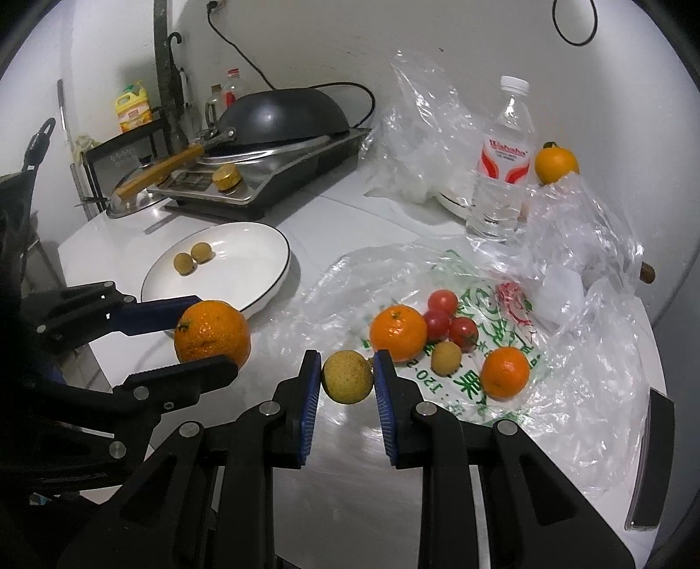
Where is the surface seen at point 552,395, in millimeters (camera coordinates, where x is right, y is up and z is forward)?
(159, -84, 149)

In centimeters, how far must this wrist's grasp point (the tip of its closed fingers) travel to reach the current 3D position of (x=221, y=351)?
6.2

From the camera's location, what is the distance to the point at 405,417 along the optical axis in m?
0.076

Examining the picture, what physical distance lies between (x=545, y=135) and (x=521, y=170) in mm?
361

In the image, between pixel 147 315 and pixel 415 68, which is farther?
pixel 415 68

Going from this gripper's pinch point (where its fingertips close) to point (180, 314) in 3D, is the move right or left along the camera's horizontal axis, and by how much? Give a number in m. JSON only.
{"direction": "left", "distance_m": 0.097}

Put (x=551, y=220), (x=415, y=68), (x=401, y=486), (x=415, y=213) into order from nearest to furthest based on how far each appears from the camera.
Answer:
(x=401, y=486) < (x=551, y=220) < (x=415, y=68) < (x=415, y=213)

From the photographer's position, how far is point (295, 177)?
41.8 centimetres

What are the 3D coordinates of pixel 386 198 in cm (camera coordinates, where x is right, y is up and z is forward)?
(7.1, 15.1, 43.9)

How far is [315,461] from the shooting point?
15.2 cm

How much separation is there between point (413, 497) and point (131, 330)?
20.0cm

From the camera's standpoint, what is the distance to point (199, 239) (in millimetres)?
315

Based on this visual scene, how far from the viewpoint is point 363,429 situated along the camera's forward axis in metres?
0.170

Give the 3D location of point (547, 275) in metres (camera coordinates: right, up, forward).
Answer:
(0.172, 0.009, 0.182)

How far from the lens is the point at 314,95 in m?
0.442

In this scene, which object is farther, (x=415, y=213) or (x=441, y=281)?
(x=415, y=213)

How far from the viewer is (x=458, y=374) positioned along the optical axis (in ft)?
0.656

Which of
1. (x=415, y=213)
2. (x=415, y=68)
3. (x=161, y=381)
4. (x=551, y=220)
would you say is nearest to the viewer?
(x=161, y=381)

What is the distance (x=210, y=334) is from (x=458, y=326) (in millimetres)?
184

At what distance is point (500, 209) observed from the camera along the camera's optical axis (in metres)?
0.257

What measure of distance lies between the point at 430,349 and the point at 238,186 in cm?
30.8

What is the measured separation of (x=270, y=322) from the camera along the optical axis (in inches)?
9.43

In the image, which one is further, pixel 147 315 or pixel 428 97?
pixel 428 97

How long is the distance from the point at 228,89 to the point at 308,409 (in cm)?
81.5

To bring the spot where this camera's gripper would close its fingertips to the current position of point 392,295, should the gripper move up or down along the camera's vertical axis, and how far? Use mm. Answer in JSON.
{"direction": "up", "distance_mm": 28}

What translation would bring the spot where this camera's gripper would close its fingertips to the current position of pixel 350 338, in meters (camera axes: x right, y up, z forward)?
(0.003, -0.006, 0.092)

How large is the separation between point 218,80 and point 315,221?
80.0cm
